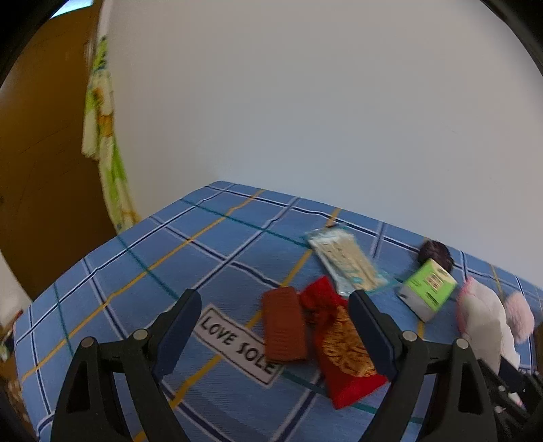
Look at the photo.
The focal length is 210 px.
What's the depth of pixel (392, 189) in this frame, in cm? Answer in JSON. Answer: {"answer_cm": 27.7}
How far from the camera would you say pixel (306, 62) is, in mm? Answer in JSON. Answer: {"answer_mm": 237}
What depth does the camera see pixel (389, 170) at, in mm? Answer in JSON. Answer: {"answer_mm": 266}
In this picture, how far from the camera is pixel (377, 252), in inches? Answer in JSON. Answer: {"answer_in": 10.0}
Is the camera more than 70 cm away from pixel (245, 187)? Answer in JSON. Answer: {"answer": false}
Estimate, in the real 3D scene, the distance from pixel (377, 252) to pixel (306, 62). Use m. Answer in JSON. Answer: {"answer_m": 0.301}
